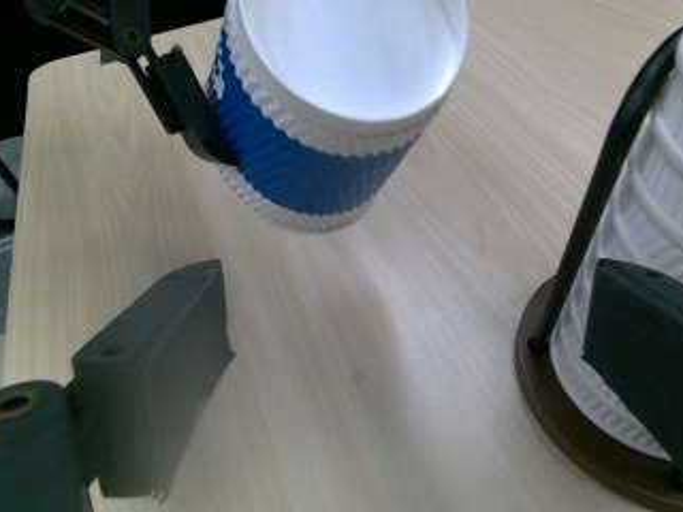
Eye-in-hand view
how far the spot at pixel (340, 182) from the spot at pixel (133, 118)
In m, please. approximately 0.282 m
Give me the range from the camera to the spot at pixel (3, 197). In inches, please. approximately 53.3 in
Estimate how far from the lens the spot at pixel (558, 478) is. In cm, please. approximately 16.7 cm
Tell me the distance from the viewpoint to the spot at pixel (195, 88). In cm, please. approximately 14.4 cm
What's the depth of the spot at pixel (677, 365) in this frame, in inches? approximately 2.8 in
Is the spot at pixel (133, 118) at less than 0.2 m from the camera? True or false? false
